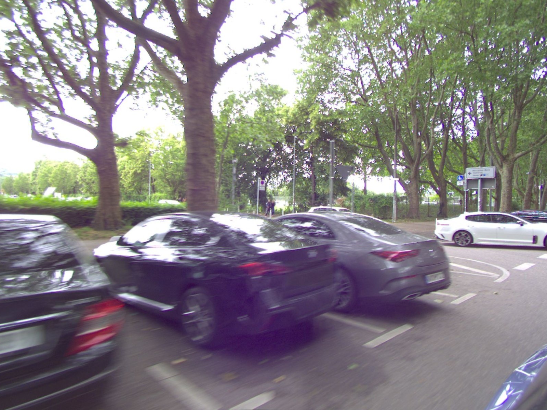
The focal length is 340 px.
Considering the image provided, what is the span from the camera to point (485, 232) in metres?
13.9

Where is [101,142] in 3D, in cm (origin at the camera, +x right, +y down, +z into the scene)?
(-677, -237, 1293)

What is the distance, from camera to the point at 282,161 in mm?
37219

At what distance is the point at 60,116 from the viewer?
39.9 ft

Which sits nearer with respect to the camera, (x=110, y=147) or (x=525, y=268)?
(x=525, y=268)

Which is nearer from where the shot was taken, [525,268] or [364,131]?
[525,268]

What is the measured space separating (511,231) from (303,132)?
65.1 ft

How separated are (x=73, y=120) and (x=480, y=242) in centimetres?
1812

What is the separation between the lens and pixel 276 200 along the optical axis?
36916 mm

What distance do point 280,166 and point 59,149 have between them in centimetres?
2617

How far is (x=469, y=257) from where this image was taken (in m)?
10.4

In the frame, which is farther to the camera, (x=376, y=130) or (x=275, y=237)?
(x=376, y=130)

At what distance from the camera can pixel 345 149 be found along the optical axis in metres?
30.5

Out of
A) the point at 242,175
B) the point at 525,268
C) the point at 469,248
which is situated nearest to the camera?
the point at 525,268

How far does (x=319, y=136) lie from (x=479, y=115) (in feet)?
91.9

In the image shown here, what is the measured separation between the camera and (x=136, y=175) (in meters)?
62.8

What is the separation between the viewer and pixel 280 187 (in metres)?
37.8

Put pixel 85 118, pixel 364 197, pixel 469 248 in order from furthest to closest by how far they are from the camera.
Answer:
pixel 364 197, pixel 85 118, pixel 469 248

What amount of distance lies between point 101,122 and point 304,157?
76.6 ft

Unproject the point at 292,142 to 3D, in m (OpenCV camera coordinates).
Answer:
(2.23, -7.04, 39.83)

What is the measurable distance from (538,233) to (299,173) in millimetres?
23644

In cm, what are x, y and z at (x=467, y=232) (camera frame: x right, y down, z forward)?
(786, 105, 1428)

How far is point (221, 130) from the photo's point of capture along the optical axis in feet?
62.3
